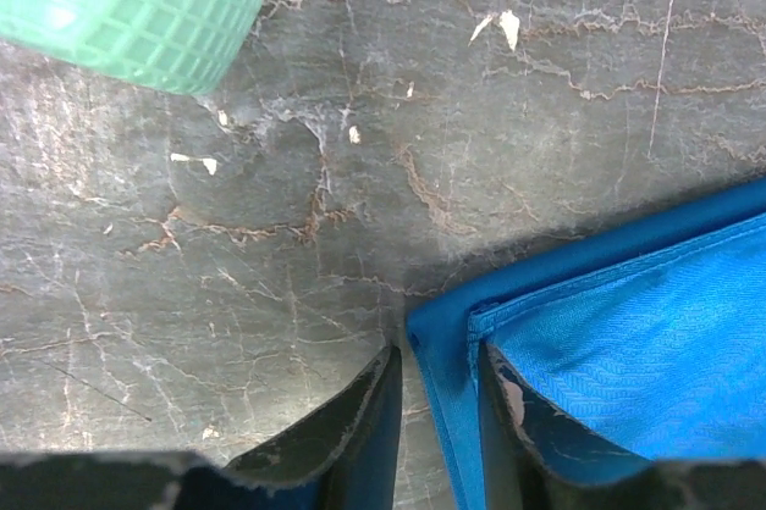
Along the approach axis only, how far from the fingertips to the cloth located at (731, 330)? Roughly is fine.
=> 25 millimeters
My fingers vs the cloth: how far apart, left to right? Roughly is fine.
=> Right by 102 millimeters
